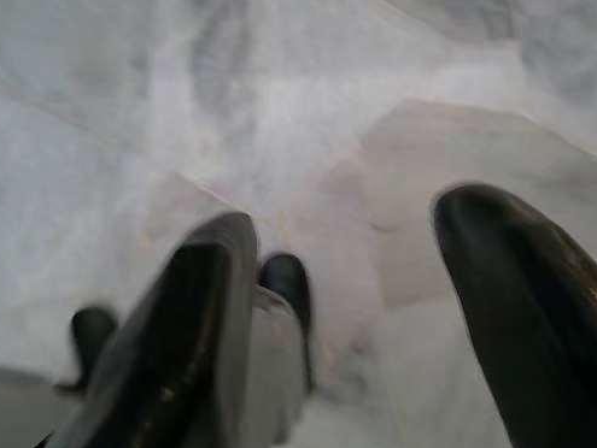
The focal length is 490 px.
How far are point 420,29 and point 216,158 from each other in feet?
1.02

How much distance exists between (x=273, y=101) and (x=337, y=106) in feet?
0.27

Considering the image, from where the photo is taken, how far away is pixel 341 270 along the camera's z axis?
25.07 inches

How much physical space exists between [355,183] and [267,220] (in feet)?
0.41

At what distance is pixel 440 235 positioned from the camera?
9.7 cm

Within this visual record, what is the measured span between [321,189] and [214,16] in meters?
0.27

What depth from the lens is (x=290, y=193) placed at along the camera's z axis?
0.64 meters

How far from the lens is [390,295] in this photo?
634mm

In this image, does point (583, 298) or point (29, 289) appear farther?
point (29, 289)

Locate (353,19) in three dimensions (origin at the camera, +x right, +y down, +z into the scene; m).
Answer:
(0.071, -0.264, 0.621)

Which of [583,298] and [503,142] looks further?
[503,142]

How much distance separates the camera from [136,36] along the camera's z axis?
63.7cm

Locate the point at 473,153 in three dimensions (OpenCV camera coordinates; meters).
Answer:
(0.223, -0.090, 0.622)

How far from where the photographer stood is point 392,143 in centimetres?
62.6

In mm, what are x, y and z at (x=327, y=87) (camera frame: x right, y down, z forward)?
(37, -178, 626)

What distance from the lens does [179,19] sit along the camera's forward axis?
63.3 centimetres

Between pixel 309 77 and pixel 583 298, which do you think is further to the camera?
pixel 309 77

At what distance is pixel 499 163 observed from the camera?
0.62 metres

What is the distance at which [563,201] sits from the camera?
24.40 inches

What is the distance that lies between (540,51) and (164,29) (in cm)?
48.8

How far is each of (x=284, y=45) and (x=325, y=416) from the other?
48.7 centimetres
